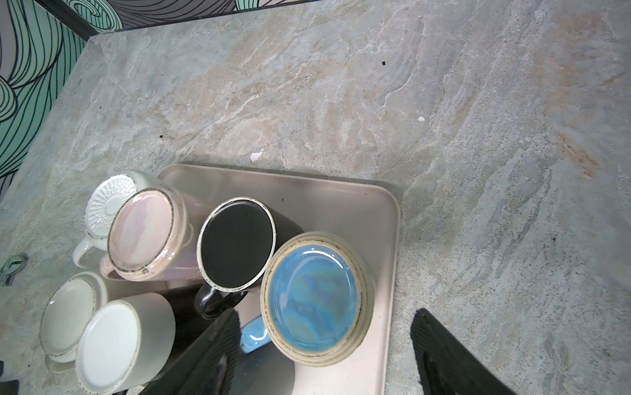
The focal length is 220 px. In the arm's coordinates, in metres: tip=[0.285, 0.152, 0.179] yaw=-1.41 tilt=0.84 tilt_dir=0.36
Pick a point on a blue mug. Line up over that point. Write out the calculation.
Blue mug: at (314, 320)
Going straight down, the gripper lands at: (341, 308)
Offset right in the picture ≈ -0.020 m
Offset up in the picture ≈ -0.008 m
Picture right, in the arm's axes = (cos(yaw), sin(yaw)) = (cos(-1.41), sin(-1.41)) = (0.160, -0.987)
Picture up, in the arm's axes = (-sin(yaw), cos(yaw)) = (0.987, 0.160)
Move = offset right * picture right + offset up * picture up = -0.020 * (0.160, -0.987) + (-0.008) * (0.987, 0.160) = (-0.011, 0.018) m
New position = tip + move = (0.285, 0.152) + (-0.011, 0.018) = (0.274, 0.170) m
Distance to move = sqrt((-0.011)^2 + 0.018^2) = 0.021 m
Lined up to begin with (within 0.02 m)? 0.021 >= 0.02, so no
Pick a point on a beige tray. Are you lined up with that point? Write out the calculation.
Beige tray: at (353, 210)
Going straight down, the gripper lands at: (341, 308)
Offset right in the picture ≈ 0.003 m
Offset up in the picture ≈ 0.098 m
Picture right, in the arm's axes = (cos(yaw), sin(yaw)) = (cos(-1.41), sin(-1.41)) = (0.160, -0.987)
Picture up, in the arm's axes = (-sin(yaw), cos(yaw)) = (0.987, 0.160)
Move = offset right * picture right + offset up * picture up = 0.003 * (0.160, -0.987) + 0.098 * (0.987, 0.160) = (0.097, 0.013) m
New position = tip + move = (0.285, 0.152) + (0.097, 0.013) = (0.382, 0.165) m
Distance to move = sqrt(0.097^2 + 0.013^2) = 0.098 m
Lined up (within 0.02 m)? 0.098 >= 0.02, so no
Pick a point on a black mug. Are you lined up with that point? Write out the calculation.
Black mug: at (244, 232)
Going straight down, the gripper lands at: (341, 308)
Offset right in the picture ≈ -0.093 m
Offset up in the picture ≈ 0.056 m
Picture right, in the arm's axes = (cos(yaw), sin(yaw)) = (cos(-1.41), sin(-1.41)) = (0.160, -0.987)
Picture up, in the arm's axes = (-sin(yaw), cos(yaw)) = (0.987, 0.160)
Move = offset right * picture right + offset up * picture up = -0.093 * (0.160, -0.987) + 0.056 * (0.987, 0.160) = (0.040, 0.101) m
New position = tip + move = (0.285, 0.152) + (0.040, 0.101) = (0.325, 0.253) m
Distance to move = sqrt(0.040^2 + 0.101^2) = 0.109 m
Lined up (within 0.02 m)? 0.109 >= 0.02, so no
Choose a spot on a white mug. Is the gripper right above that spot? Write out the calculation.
White mug: at (130, 181)
Going straight down, the gripper lands at: (341, 308)
Offset right in the picture ≈ -0.252 m
Offset up in the picture ≈ 0.117 m
Picture right, in the arm's axes = (cos(yaw), sin(yaw)) = (cos(-1.41), sin(-1.41)) = (0.160, -0.987)
Picture up, in the arm's axes = (-sin(yaw), cos(yaw)) = (0.987, 0.160)
Move = offset right * picture right + offset up * picture up = -0.252 * (0.160, -0.987) + 0.117 * (0.987, 0.160) = (0.075, 0.267) m
New position = tip + move = (0.285, 0.152) + (0.075, 0.267) = (0.360, 0.419) m
Distance to move = sqrt(0.075^2 + 0.267^2) = 0.277 m
Lined up (within 0.02 m)? 0.277 >= 0.02, so no
